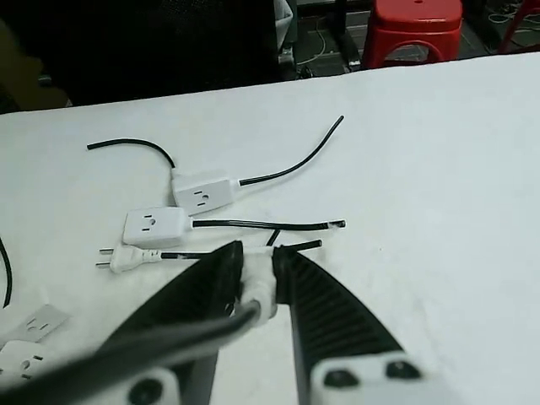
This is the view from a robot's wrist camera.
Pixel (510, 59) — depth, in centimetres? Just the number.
44.3
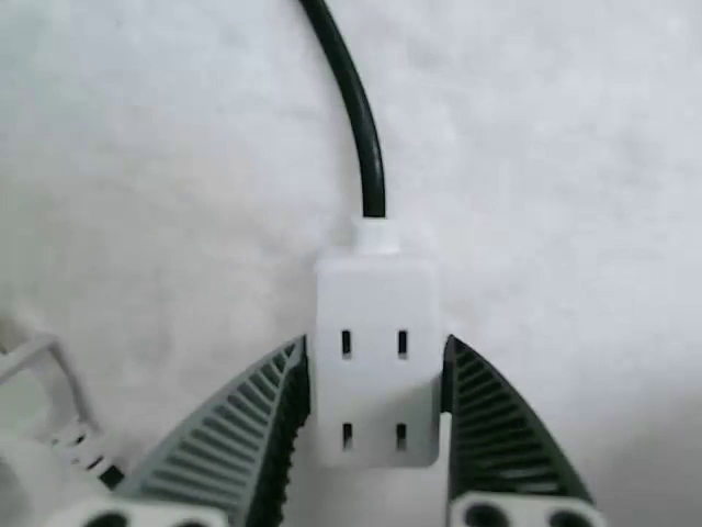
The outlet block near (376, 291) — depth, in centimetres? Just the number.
10.8
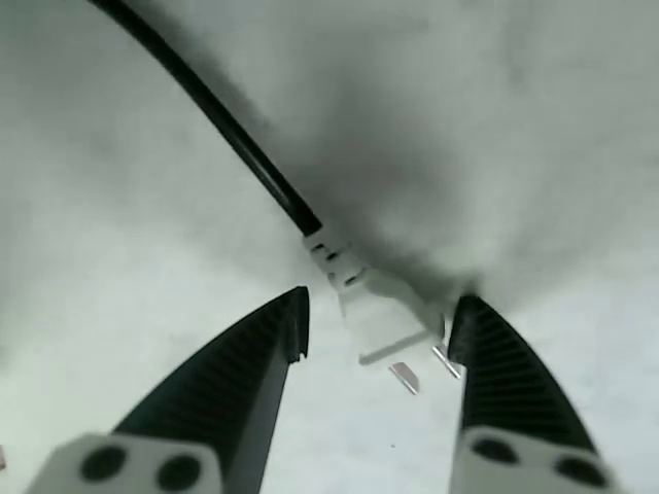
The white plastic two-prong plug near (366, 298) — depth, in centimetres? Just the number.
12.2
